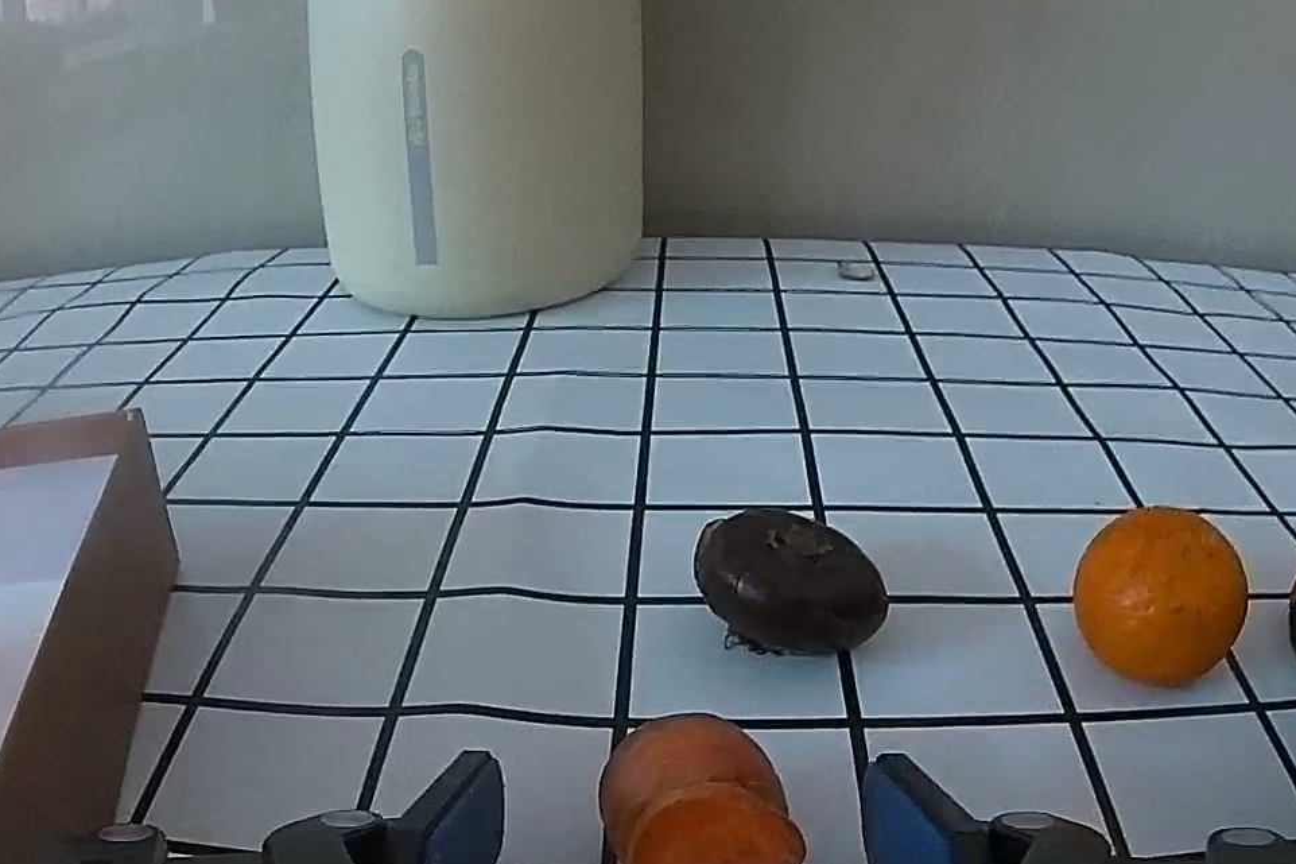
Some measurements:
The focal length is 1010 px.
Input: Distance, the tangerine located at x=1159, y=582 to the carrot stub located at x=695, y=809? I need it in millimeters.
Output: 110 mm.
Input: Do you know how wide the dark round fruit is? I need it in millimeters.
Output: 39 mm.
